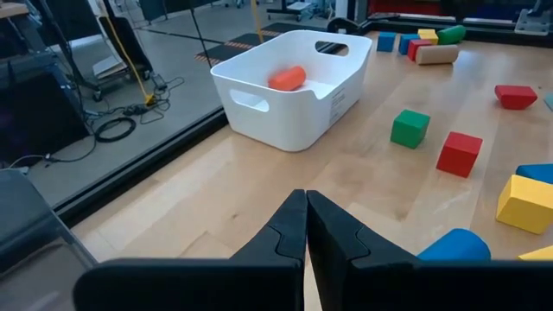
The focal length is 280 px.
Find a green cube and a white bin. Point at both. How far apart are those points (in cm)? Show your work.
Green cube: pixel (411, 121), depth ≈ 31.0 cm
White bin: pixel (285, 119), depth ≈ 30.1 cm
Difference in the image plane ≈ 14.1 cm
Depth difference = 31.0 − 30.1 = 0.9 cm
Distance = √(difference in the image plane² + depth difference²) = √(14.1² + 0.9²) = 14.1 cm
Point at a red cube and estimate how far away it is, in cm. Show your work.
Position in the image: (461, 146)
Edge pixels: (453, 173), (465, 135)
Size in pixels = √((465 − 453)² + (173 − 135)²) = 40 px
Real size ≈ 3.9 cm
Depth = focal length × real size / size in pixels = 280 × 3.9 / 40 = 27.3 cm
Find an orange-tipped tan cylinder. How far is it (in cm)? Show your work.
Position in the image: (433, 54)
Edge pixels: (416, 54), (457, 54)
Size in pixels = 457 − 416 = 41 px
Real size ≈ 6.8 cm
Depth = focal length × real size / size in pixels = 280 × 6.8 / 41 = 46.4 cm
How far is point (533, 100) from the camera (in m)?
0.351
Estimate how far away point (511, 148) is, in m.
0.306
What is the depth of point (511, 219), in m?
0.228
